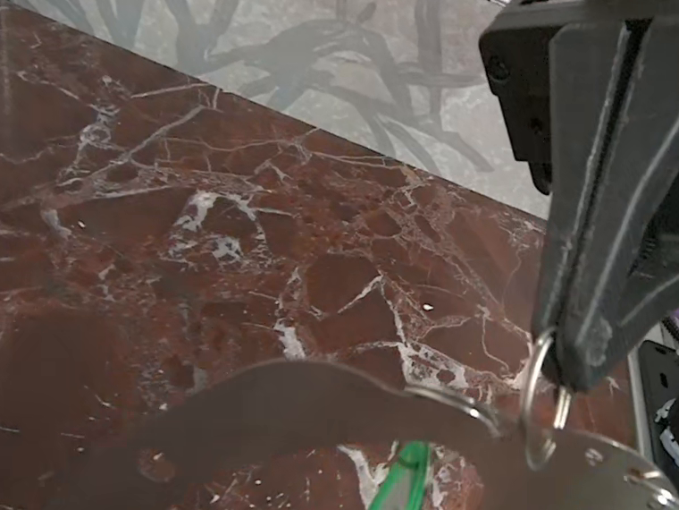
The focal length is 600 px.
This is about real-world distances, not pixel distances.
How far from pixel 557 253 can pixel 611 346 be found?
0.021 metres

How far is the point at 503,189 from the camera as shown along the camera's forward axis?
2.299ft

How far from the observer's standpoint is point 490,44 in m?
0.162

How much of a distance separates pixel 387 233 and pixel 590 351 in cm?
44.4

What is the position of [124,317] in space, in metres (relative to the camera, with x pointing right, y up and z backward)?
(-0.125, -0.034, -0.428)

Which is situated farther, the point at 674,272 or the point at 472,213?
the point at 472,213

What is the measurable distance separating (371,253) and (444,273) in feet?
0.215

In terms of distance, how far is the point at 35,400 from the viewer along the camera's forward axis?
377mm

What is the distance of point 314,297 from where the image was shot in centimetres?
47.2

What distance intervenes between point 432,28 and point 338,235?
256mm

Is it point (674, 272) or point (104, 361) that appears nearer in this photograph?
point (674, 272)

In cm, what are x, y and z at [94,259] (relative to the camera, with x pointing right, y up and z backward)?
(-15.4, 0.0, -46.0)

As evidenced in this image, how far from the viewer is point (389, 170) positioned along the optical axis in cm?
62.8

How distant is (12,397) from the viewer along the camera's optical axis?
37.7cm

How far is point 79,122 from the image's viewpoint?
0.574 metres

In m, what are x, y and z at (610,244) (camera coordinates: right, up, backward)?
(0.053, 0.002, -0.109)

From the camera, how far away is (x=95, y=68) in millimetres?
646

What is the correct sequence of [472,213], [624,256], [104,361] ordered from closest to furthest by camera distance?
[624,256] < [104,361] < [472,213]

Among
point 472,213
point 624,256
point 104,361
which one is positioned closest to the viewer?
point 624,256

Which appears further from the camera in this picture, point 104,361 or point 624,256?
point 104,361

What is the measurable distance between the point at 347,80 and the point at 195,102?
0.534ft

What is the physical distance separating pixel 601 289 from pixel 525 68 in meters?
0.076

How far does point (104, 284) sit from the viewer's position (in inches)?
17.54
